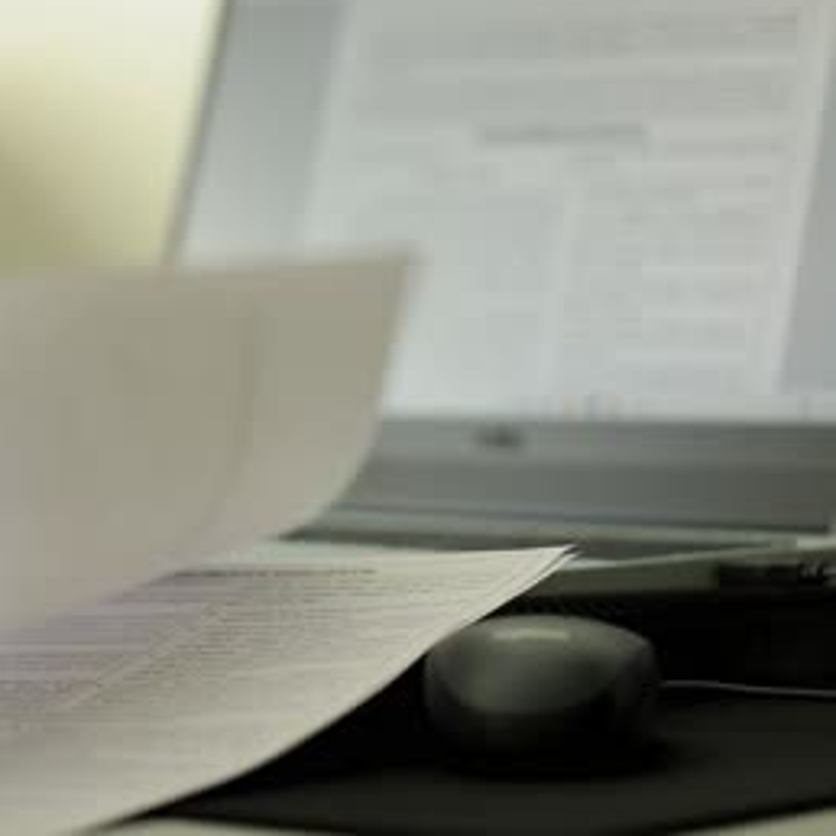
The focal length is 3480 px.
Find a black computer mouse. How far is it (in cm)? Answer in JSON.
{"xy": [542, 695], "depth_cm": 111.5}
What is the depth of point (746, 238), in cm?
163.8
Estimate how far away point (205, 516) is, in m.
1.120
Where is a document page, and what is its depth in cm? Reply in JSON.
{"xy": [46, 464], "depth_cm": 105.2}
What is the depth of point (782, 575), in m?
1.262
